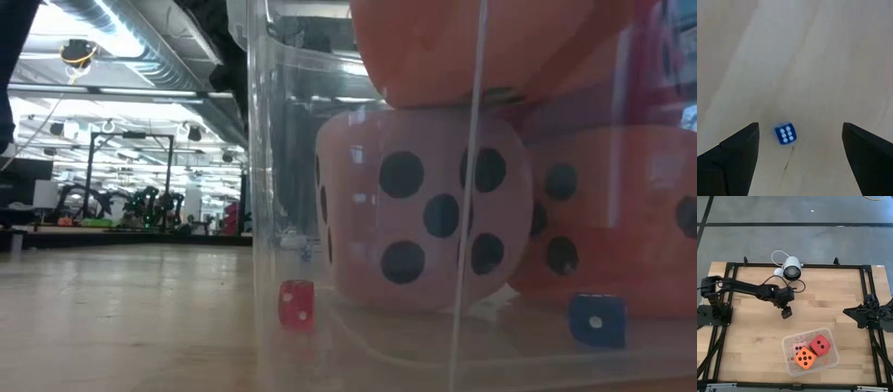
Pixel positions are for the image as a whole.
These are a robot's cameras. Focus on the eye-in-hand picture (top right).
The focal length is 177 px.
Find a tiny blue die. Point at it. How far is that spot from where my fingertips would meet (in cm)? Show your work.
Where the fingertips would meet: at (799, 131), depth: about 11.0 cm
Tiny blue die: at (786, 134), depth: about 14.7 cm
Forward = object depth - fingertip depth = 14.7 - 11.0 = 3.7 cm
Right of the fingertips: about -0.7 cm
Down from the fingertips: about 0.9 cm
Straight-line distance = sqrt(forward^2 + right^2 + down^2) = sqrt(3.7^2 + (-0.7)^2 + 0.9^2) = 3.9 cm
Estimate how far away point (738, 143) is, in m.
0.077
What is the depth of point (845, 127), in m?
0.102
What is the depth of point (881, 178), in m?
0.070
